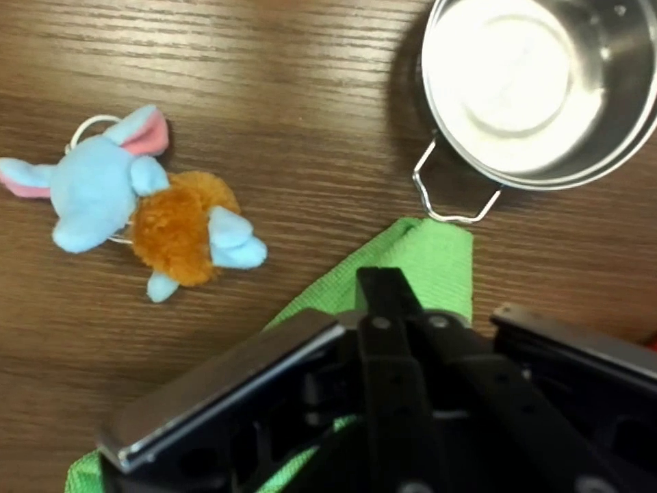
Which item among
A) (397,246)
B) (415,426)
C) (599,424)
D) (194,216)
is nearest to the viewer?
(415,426)

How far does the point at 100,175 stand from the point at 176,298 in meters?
0.07

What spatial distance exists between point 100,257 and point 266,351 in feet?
0.46

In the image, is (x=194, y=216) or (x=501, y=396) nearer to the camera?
(x=501, y=396)

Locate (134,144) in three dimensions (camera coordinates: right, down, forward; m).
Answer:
(-0.078, -0.041, 0.199)

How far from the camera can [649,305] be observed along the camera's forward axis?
0.807ft

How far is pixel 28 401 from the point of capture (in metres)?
0.22

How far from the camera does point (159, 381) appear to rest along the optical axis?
8.94 inches

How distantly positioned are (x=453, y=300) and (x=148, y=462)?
5.88 inches

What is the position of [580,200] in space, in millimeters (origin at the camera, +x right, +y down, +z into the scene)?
(116, -21, 239)

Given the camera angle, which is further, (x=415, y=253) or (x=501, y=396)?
(x=415, y=253)

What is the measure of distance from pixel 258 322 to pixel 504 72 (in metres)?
0.16

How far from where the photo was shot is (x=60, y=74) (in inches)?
8.30

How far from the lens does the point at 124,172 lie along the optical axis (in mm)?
192

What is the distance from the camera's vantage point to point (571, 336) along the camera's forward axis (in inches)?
4.92

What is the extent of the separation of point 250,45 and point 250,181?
5.9 cm

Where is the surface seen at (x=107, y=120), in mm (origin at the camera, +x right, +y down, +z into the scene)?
(-96, -55, 214)

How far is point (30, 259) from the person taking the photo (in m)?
0.22

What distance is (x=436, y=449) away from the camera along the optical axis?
7.9 cm

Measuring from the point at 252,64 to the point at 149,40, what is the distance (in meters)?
0.04

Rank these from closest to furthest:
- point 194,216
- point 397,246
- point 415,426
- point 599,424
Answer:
point 415,426
point 599,424
point 194,216
point 397,246

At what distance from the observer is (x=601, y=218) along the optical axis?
24.0 centimetres
